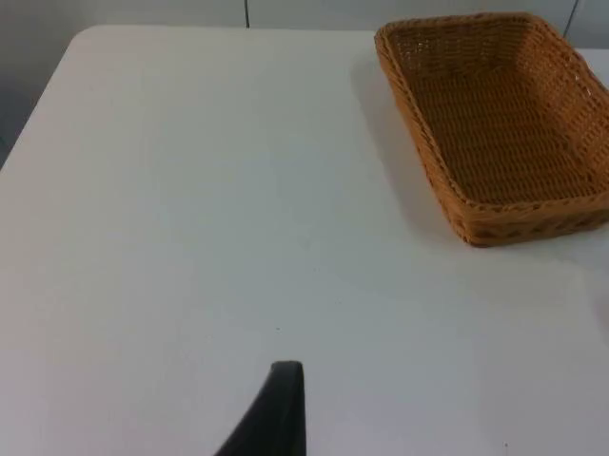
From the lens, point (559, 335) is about 47 cm away.
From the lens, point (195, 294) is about 49 cm away.
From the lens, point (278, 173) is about 59 cm away.
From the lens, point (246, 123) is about 65 cm away.
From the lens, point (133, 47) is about 75 cm away.
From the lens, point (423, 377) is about 44 cm away.
